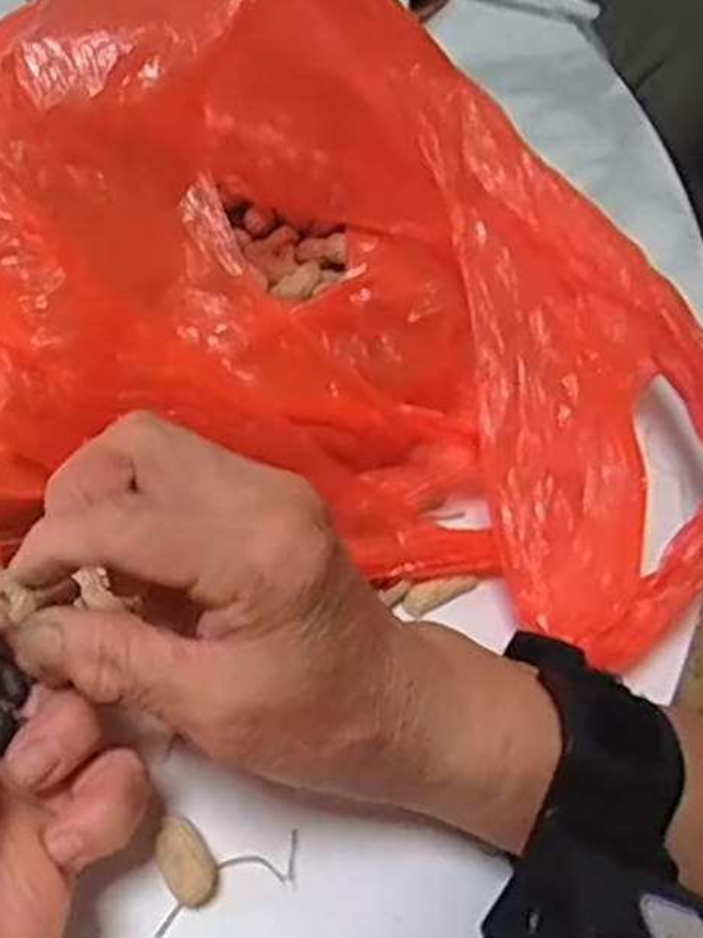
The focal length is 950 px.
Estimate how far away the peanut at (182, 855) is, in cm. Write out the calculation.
Edges: (163, 816), (209, 903)
Actual size ≈ 2.9 cm
Apparent size = √((209 - 163)² + (903 - 816)²) = 98 px
Distance = focal length × actual size / apparent size = 950 × 2.9 / 98 = 28.1 cm
